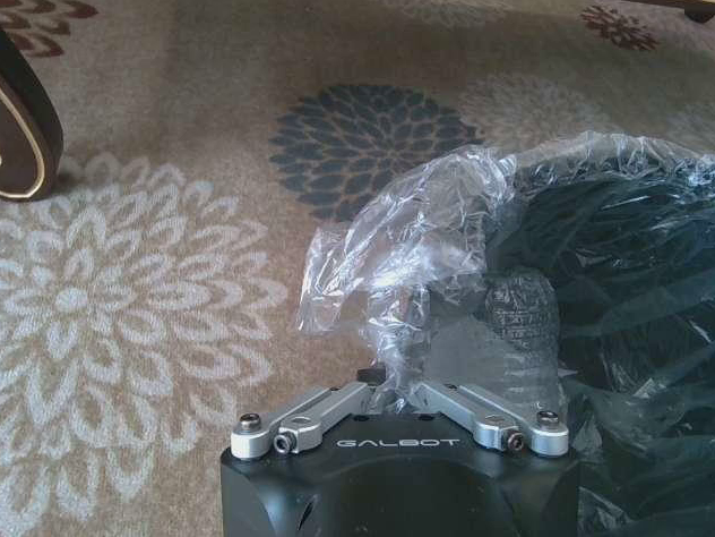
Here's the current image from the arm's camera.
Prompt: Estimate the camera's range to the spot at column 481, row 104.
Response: around 835 millimeters

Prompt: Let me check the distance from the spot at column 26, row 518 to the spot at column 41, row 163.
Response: around 360 millimeters

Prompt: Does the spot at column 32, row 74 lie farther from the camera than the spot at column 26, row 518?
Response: yes

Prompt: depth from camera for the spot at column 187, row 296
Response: around 508 millimeters

